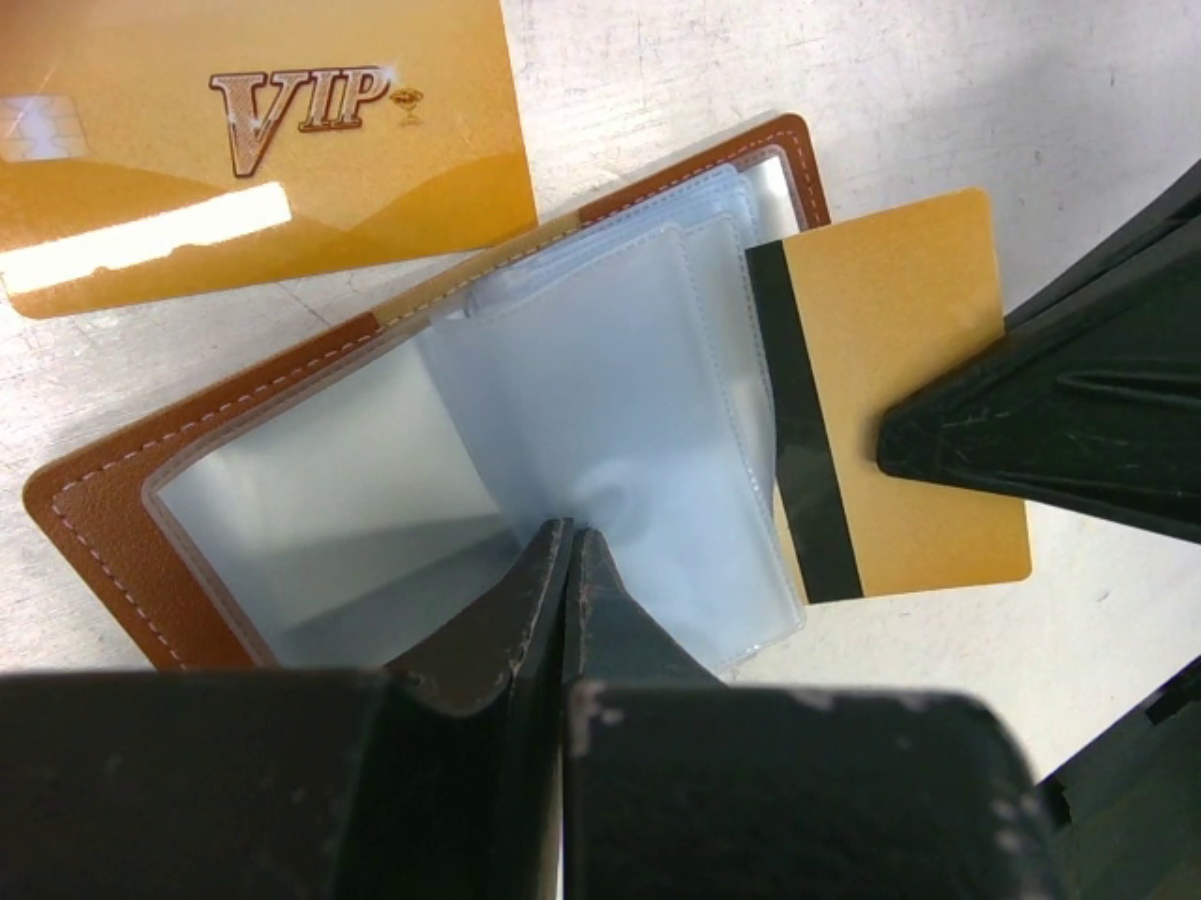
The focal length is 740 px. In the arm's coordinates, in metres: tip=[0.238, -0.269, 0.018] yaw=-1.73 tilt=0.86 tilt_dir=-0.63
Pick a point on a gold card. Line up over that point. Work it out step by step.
Gold card: at (197, 145)
Where the gripper would land: (559, 536)
Error right in the picture ≈ -0.063 m
Error up in the picture ≈ 0.070 m
Picture right, in the arm's axes = (cos(yaw), sin(yaw)) = (cos(-1.73), sin(-1.73)) = (-0.159, -0.987)
Picture up, in the arm's axes = (-sin(yaw), cos(yaw)) = (0.987, -0.159)
Move = error right × picture right + error up × picture up = -0.063 × (-0.159, -0.987) + 0.070 × (0.987, -0.159) = (0.079, 0.051) m
New position = tip + move = (0.238, -0.269) + (0.079, 0.051) = (0.317, -0.218) m
Distance to move = √(0.079² + 0.051²) = 0.094 m
Lined up already (within 0.02 m)? 0.094 ≥ 0.02, so no
